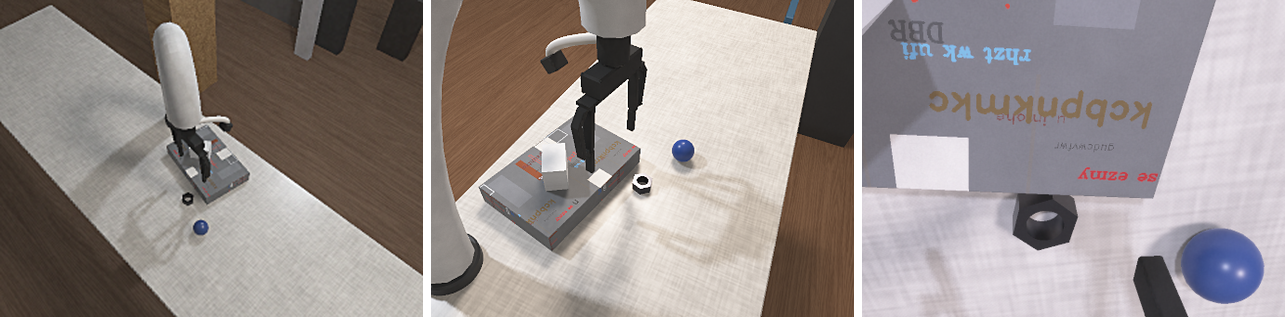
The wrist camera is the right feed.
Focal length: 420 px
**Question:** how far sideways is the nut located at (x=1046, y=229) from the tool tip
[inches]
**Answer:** Roughly 1.2 inches to the right.

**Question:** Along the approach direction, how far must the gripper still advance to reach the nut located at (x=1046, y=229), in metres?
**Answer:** That'd be 0.086 metres.

